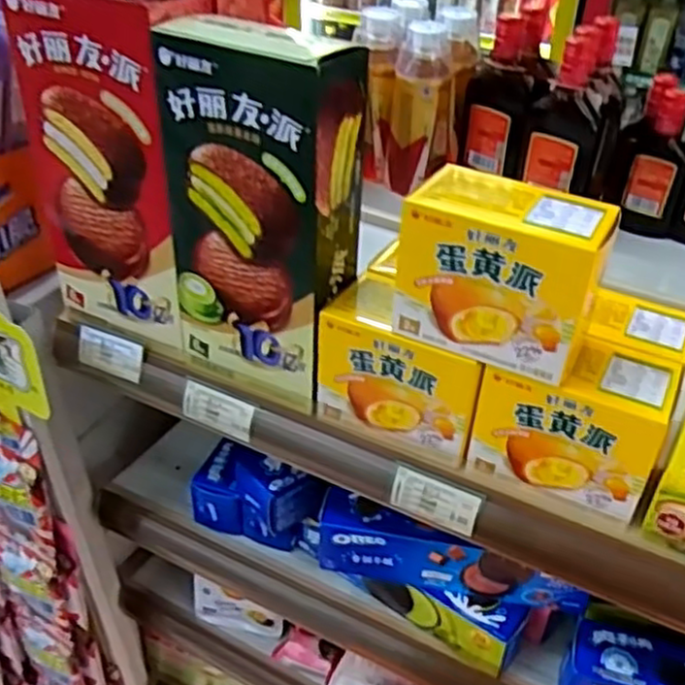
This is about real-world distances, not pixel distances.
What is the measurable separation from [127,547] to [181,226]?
468 millimetres

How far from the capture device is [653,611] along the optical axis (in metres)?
0.481

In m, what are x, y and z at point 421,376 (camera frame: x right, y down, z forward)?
(0.049, 0.021, 0.452)

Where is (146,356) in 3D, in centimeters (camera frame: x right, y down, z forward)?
(-14.6, 1.1, 55.9)

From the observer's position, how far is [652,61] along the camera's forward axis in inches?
77.31

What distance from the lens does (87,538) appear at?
705mm

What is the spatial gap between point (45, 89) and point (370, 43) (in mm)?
471

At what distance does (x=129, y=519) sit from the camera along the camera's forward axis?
2.396 feet

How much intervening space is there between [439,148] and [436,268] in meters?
0.514

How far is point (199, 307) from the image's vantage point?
51.1cm

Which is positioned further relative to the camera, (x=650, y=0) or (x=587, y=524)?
(x=650, y=0)

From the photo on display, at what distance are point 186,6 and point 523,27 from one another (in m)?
0.483

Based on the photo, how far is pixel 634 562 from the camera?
469mm

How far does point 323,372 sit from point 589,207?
194 mm

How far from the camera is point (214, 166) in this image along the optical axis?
1.463ft

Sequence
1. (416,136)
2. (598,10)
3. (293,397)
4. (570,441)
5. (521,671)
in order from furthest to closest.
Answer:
(598,10), (416,136), (521,671), (293,397), (570,441)

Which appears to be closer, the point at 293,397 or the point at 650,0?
the point at 293,397

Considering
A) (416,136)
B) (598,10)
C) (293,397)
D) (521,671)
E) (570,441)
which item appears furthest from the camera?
(598,10)

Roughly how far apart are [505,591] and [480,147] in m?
0.525

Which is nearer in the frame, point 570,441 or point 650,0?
point 570,441

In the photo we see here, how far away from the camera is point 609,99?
803mm

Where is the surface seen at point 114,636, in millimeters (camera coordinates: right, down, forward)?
(-239, 309, 771)

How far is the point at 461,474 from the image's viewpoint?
47.3 centimetres
